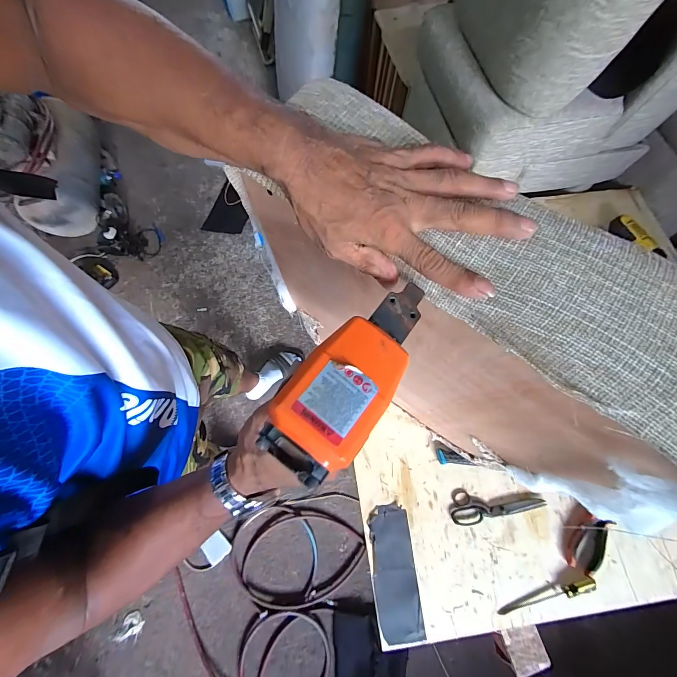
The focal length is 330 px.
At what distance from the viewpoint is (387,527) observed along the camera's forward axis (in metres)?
0.665

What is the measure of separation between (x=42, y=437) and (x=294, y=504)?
0.999m

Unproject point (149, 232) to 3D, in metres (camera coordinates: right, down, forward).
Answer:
(-0.875, -0.491, 1.536)

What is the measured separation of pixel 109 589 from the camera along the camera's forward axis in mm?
301

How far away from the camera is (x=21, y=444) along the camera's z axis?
22.7cm

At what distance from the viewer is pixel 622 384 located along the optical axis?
0.711 ft

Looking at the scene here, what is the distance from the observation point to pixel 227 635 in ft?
3.165

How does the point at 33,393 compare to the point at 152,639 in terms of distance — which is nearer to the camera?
the point at 33,393

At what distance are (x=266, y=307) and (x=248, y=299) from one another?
89 mm

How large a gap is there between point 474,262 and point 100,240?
1618 mm

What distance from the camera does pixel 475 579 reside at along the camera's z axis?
2.089ft

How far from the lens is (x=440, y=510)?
67.8 centimetres

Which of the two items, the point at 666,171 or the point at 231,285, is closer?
the point at 666,171

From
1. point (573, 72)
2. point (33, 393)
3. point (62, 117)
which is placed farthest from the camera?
point (62, 117)

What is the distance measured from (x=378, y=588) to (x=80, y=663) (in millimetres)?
972

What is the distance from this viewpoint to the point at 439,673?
3.107ft

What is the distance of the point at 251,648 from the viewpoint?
0.939 meters

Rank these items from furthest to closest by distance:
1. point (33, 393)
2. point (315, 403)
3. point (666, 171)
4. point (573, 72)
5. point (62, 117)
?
point (62, 117) → point (666, 171) → point (573, 72) → point (33, 393) → point (315, 403)

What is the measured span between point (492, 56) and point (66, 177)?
150.6 centimetres

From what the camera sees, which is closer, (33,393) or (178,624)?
(33,393)

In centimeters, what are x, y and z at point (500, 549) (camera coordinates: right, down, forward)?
(32.0, 41.7, 65.6)

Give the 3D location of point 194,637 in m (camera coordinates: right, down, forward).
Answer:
(-0.414, 0.860, 0.957)

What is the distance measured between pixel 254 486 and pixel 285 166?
0.848 ft
